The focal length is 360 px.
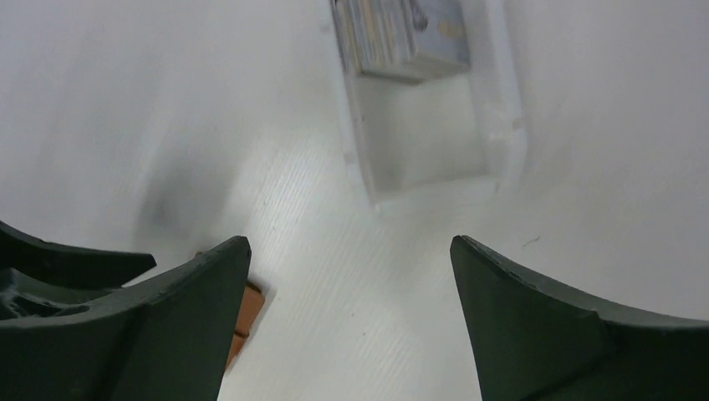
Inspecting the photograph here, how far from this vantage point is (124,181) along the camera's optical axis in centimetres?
35.0

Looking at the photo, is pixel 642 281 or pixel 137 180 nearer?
pixel 642 281

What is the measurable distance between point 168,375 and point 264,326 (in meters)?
0.28

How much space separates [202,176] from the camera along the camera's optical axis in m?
0.34

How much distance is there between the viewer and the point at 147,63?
13.34 inches

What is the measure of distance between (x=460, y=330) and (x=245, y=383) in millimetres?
213

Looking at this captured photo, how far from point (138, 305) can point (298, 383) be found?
30.8 centimetres

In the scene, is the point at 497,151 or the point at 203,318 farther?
the point at 497,151

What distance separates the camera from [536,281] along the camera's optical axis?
96mm

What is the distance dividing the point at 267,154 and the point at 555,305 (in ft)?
0.95

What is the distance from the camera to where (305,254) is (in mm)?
335

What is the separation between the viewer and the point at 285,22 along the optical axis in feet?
1.05

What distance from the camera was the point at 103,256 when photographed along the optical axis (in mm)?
285

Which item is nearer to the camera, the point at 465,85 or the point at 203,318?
the point at 203,318

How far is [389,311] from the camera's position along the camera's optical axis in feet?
1.08

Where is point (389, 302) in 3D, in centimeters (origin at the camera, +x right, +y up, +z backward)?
(3.3, -9.2, -32.9)

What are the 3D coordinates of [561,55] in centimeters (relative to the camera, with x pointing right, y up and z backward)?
(17.4, 12.2, -29.8)
